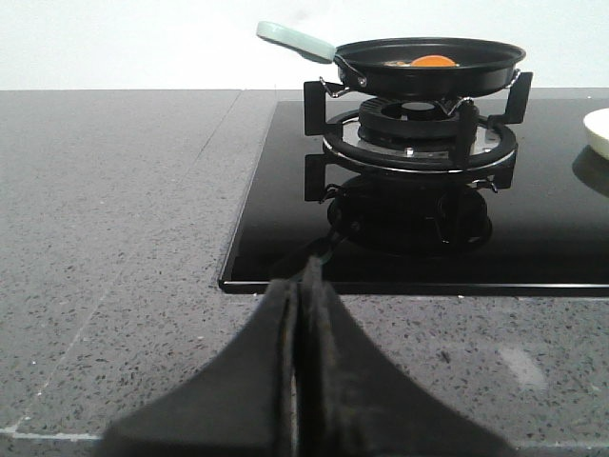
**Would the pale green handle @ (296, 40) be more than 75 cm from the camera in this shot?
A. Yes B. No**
B

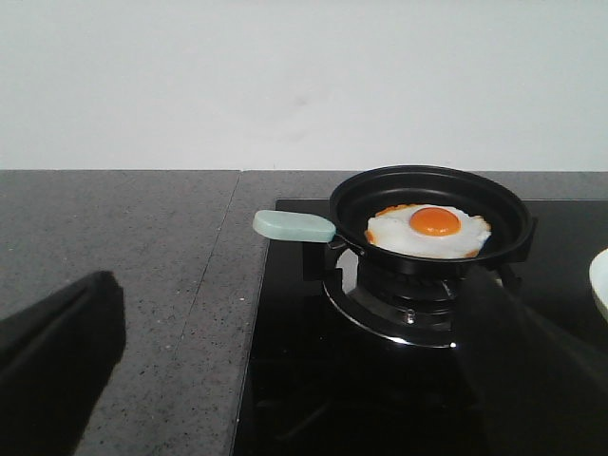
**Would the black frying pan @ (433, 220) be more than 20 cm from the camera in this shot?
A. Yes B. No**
A

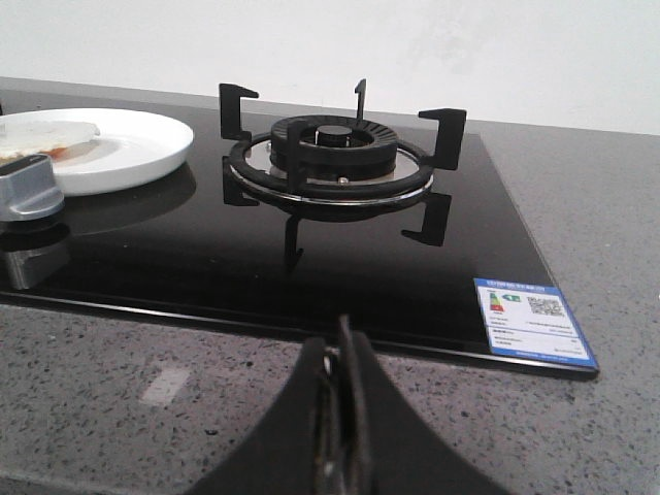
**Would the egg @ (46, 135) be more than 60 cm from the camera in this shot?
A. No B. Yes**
A

